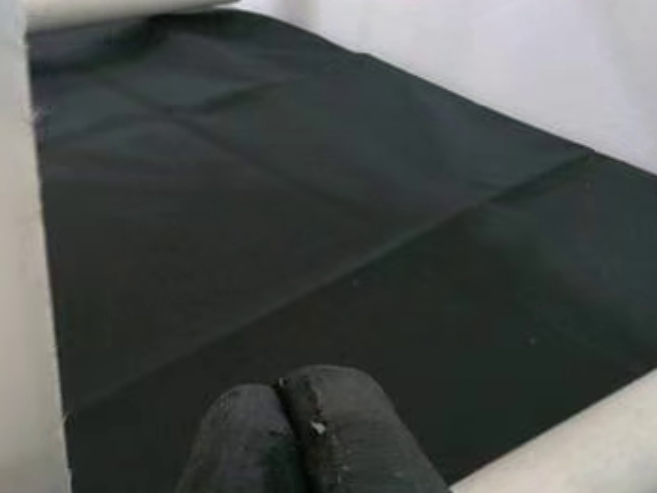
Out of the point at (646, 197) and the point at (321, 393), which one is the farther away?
The point at (646, 197) is more distant.
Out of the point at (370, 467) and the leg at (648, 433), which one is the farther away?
The leg at (648, 433) is more distant.
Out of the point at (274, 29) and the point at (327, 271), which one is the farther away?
The point at (274, 29) is more distant.
